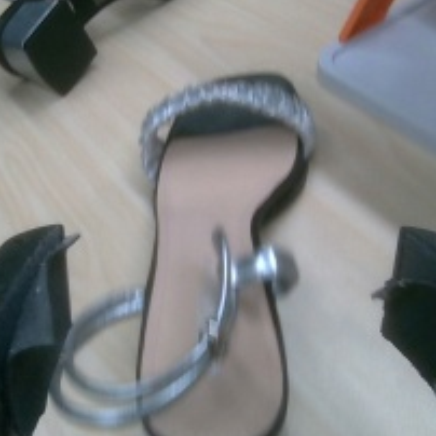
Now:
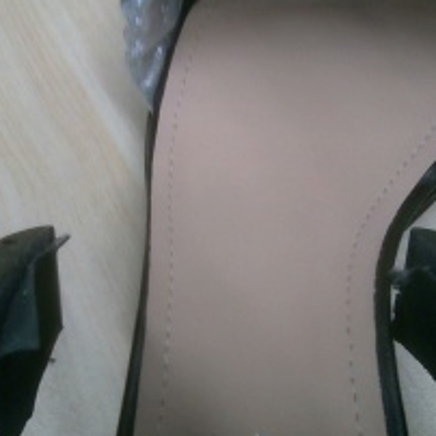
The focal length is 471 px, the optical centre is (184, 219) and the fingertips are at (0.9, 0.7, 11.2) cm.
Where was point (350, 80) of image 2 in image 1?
[243, 165]
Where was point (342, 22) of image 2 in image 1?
[237, 144]
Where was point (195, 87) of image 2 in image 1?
[174, 175]
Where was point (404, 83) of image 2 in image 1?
[266, 163]
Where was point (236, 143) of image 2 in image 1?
[194, 193]
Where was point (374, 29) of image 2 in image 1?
[251, 145]
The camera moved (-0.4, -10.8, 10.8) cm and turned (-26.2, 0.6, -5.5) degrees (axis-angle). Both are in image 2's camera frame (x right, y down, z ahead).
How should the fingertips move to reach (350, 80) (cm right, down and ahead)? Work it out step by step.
In image 1: (243, 165)
Lens distortion: small
Without the rotation = (243, 165) rotated by (26.2, -0.6, 5.5) degrees = (265, -76)
Disparity in y = -76 - 80 = -156 px
Pixels from centre = -76 - 219 = -295 px
Depth = (focal length * move down - pixels from centre * move ahead) / disparity = (471 * (-10.8) - (-295) * 10.8) / (-156) = (-5086.8 - (-3186)) / (-156) = -1900.8 / (-156) = 12.2 cm
Right of the camera = (x - centre x) * depth / focal length = (350 - 184) * 12.2 / 471 = 4.3 cm
Down from the camera = (y - centre y) * depth / focal length = (80 - 219) * 12.2 / 471 = -3.6 cm
Offset = (right, down, depth) - fingertips = (4.3, -3.6, 12.2) - (0.9, 0.7, 11.2) = (3.4, -4.3, 1.0) cm
Between the fingers? no
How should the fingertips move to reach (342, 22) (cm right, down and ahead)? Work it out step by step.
In image 1: (237, 144)
Lens distortion: small
Without the rotation = (237, 144) rotated by (26.2, -0.6, 5.5) degrees = (263, -106)
Disparity in y = -106 - 22 = -128 px
Pixels from centre = -106 - 219 = -325 px
Depth = (focal length * move down - pixels from centre * move ahead) / disparity = (471 * (-10.8) - (-325) * 10.8) / (-128) = (-5086.8 - (-3510)) / (-128) = -1576.8 / (-128) = 12.3 cm
Right of the camera = (x - centre x) * depth / focal length = (342 - 184) * 12.3 / 471 = 4.1 cm
Down from the camera = (y - centre y) * depth / focal length = (22 - 219) * 12.3 / 471 = -5.1 cm
Offset = (right, down, depth) - fingertips = (4.1, -5.1, 12.3) - (0.9, 0.7, 11.2) = (3.2, -5.8, 1.1) cm
Between the fingers? no
